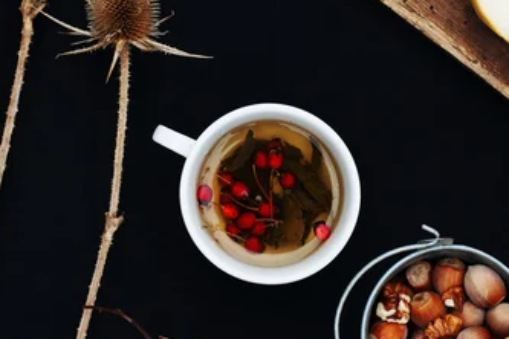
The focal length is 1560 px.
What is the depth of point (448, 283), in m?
0.75
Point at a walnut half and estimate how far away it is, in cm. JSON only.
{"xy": [437, 338], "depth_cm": 74.6}
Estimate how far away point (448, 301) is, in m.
0.75
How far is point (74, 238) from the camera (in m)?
0.79
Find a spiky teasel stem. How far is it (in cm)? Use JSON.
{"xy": [23, 55], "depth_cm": 76.6}
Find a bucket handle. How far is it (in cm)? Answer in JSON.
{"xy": [338, 327], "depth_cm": 78.3}
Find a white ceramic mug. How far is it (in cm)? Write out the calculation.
Pixel: (204, 151)
Endpoints: (158, 127), (347, 240)
Apparent size = √((347 - 158)² + (240 - 127)²) = 220 px
Actual size ≈ 10.5 cm
Distance from the camera = focal length × actual size / apparent size = 1560 × 10.5 / 220 = 74.5 cm
